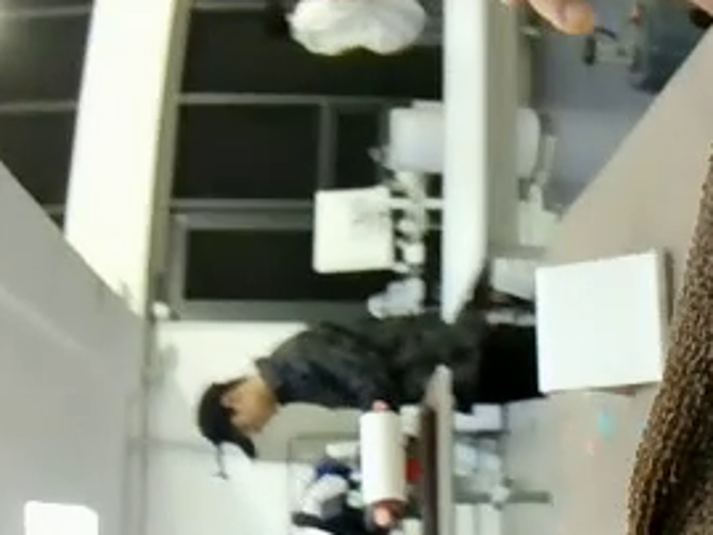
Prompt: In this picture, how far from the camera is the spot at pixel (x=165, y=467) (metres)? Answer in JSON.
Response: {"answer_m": 5.306}

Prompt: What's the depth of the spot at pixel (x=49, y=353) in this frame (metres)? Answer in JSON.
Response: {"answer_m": 4.229}

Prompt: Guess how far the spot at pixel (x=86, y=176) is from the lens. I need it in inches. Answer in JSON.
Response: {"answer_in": 218.5}

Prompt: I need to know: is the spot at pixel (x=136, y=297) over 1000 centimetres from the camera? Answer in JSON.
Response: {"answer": false}

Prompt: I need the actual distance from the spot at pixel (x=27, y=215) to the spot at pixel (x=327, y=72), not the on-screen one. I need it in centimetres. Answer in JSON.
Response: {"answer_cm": 262.8}

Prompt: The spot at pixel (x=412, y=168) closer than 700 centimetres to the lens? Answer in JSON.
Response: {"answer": true}

